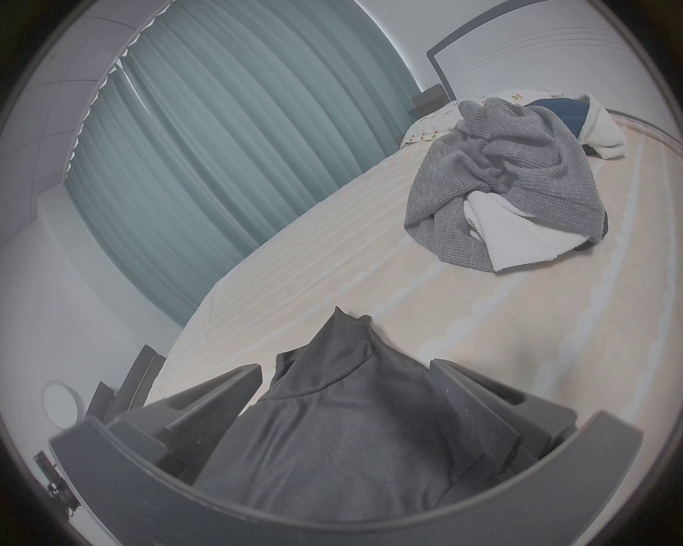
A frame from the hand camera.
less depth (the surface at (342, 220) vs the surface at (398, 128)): The surface at (342, 220).
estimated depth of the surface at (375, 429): 4.1 inches.
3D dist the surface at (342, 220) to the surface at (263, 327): 13.9 inches.
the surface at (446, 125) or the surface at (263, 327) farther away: The surface at (446, 125).
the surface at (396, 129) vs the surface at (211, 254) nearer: The surface at (396, 129).
